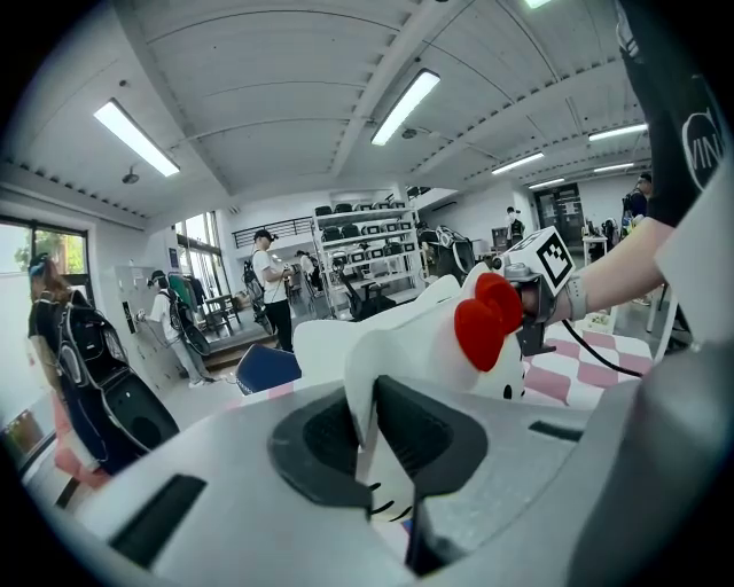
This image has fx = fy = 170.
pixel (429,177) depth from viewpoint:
3.6m
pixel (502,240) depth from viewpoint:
4.5m
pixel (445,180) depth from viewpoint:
3.8m
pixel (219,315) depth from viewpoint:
3.2m
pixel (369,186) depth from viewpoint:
3.2m
